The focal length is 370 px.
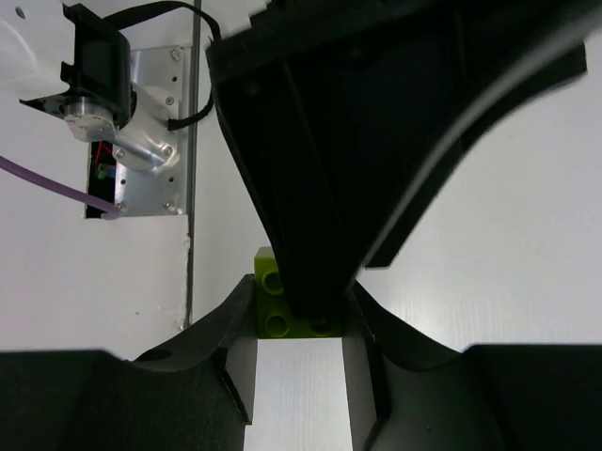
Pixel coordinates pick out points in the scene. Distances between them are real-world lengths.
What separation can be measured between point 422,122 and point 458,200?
308 mm

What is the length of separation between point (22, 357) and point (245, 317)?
0.071 meters

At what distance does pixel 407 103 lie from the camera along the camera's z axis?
3.62 inches

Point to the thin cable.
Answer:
(52, 183)

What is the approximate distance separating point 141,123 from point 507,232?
1.255 ft

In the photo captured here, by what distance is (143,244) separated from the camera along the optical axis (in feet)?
1.376

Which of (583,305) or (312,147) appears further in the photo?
(583,305)

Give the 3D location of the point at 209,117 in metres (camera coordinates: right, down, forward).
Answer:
(-0.114, -0.130, 0.426)

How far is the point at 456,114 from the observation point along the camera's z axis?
3.50 inches

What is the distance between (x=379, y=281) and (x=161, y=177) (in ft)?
0.883

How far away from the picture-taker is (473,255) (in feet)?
1.206

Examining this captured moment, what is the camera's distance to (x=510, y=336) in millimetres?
355

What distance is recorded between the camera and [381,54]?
0.296 feet

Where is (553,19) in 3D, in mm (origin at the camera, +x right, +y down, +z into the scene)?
(50, -43, 74)

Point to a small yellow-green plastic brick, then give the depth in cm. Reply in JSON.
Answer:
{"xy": [280, 310], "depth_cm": 13.1}

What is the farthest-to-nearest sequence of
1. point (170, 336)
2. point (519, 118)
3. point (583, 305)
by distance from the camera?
point (170, 336)
point (519, 118)
point (583, 305)

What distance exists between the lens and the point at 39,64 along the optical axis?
247mm

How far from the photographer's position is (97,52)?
11.24 inches

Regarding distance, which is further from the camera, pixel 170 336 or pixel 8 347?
pixel 8 347
